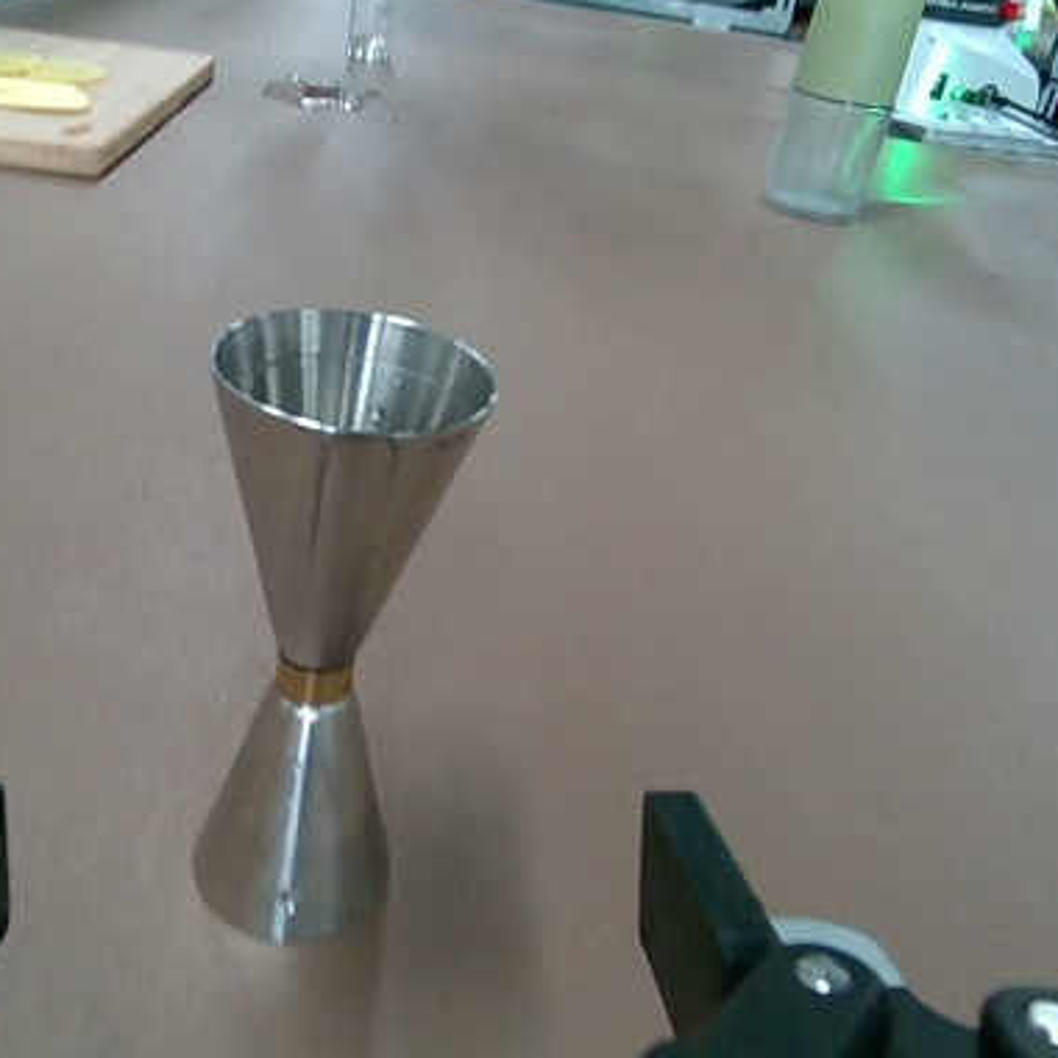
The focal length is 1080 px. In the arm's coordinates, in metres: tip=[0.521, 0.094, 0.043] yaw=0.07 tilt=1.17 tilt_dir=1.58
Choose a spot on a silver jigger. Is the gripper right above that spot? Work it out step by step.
Silver jigger: pixel (341, 466)
Where the gripper would land: (304, 1031)
Gap right in the picture ≈ -0.003 m
Gap up in the picture ≈ 0.022 m
Picture right, in the arm's axes = (cos(yaw), sin(yaw)) = (cos(0.07), sin(0.07)) = (0.998, 0.070)
Picture up, in the arm's axes = (-sin(yaw), cos(yaw)) = (-0.070, 0.998)
Move = gap right · picture right + gap up · picture up = -0.003 · (0.998, 0.070) + 0.022 · (-0.070, 0.998) = (-0.005, 0.022) m
Target = tip + move = (0.521, 0.094) + (-0.005, 0.022) = (0.516, 0.116) m
Distance to move = √((-0.005)² + 0.022²) = 0.023 m
Lined up (within 0.02 m)? 0.023 ≥ 0.02, so no
